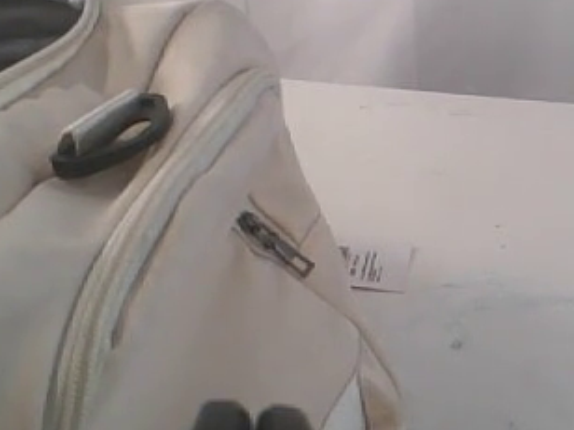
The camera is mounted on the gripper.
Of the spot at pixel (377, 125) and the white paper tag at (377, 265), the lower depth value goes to the white paper tag at (377, 265).
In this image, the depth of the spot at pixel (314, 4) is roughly 828mm.
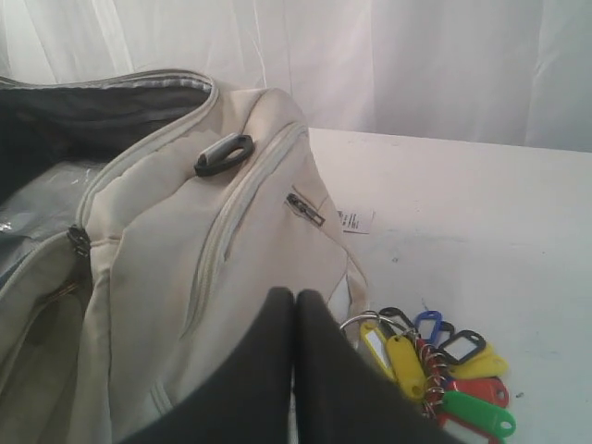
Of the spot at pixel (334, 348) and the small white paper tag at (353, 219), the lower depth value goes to the spot at pixel (334, 348).
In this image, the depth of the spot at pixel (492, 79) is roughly 695mm.
